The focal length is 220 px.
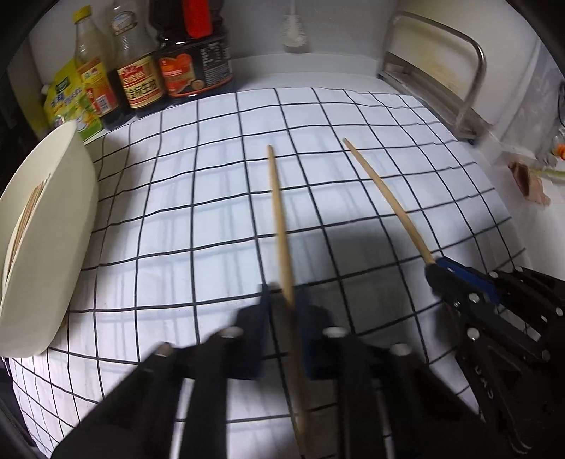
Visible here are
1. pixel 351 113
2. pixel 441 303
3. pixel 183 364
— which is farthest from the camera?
pixel 351 113

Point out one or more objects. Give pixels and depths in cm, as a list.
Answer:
- checked cloth (198, 198): 16.3 cm

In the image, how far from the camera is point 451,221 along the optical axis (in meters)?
0.15

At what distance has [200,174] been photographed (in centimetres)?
17.4

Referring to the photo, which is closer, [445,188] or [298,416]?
[298,416]

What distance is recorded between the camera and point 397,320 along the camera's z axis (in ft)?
0.39

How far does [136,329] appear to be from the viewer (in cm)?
11.3

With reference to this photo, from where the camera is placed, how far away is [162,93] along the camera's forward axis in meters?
0.23

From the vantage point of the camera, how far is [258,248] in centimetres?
14.2

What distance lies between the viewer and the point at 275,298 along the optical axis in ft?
0.41

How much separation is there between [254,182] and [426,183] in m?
0.16

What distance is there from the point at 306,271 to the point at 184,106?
0.23 meters

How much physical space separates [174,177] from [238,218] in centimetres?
8.1

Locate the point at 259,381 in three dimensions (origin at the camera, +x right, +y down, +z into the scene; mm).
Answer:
(-13, 82, 103)

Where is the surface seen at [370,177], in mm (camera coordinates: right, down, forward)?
(77, -52, 173)

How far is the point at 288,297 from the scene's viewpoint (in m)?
0.13

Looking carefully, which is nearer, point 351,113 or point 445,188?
point 445,188

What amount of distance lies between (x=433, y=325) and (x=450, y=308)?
2.2 centimetres
